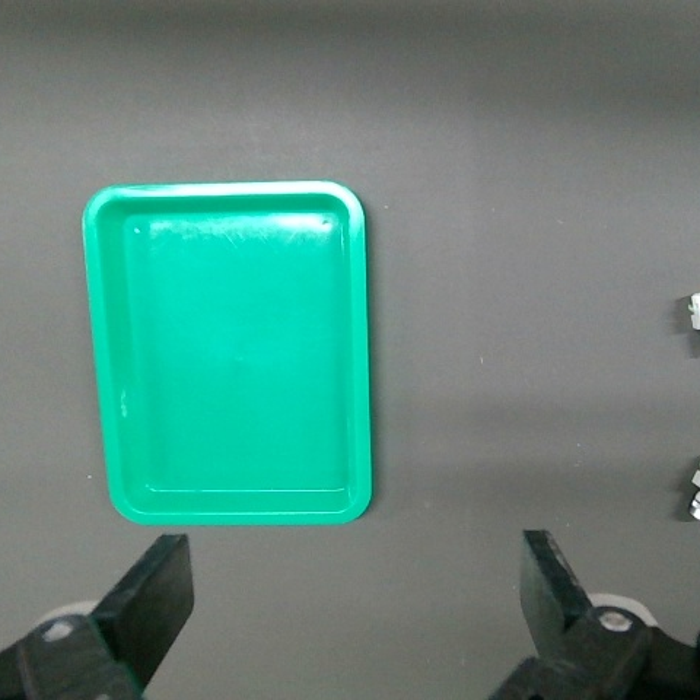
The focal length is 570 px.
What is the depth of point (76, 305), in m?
0.56
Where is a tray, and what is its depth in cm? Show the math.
Pixel: (229, 288)
Opposite edges: (223, 184), (232, 524)
Size in pixels = √((232 - 223)² + (524 - 184)²) = 340 px
Actual size ≈ 33.0 cm
Depth = focal length · actual size / size in pixels = 570 · 33.0 / 340 = 55.3 cm
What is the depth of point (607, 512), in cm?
58.5
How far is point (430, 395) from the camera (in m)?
0.57
